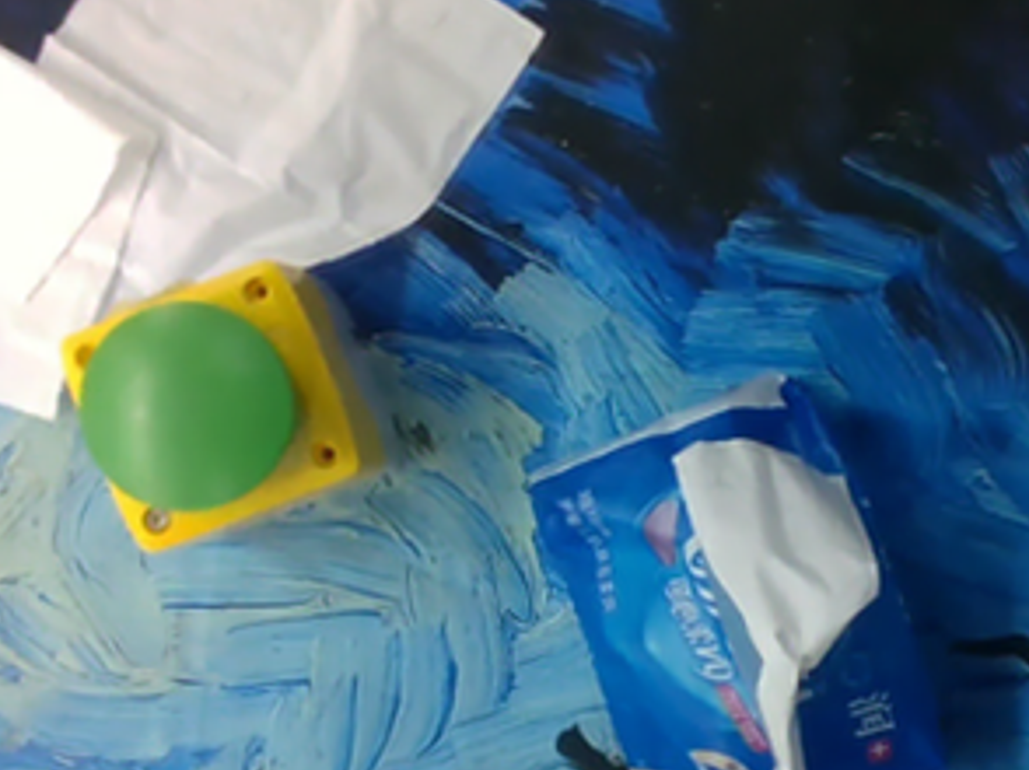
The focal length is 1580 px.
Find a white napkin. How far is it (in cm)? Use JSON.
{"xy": [316, 61], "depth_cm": 53.3}
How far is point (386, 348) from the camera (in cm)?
53.4
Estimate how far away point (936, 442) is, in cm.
53.1
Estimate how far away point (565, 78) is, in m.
0.53
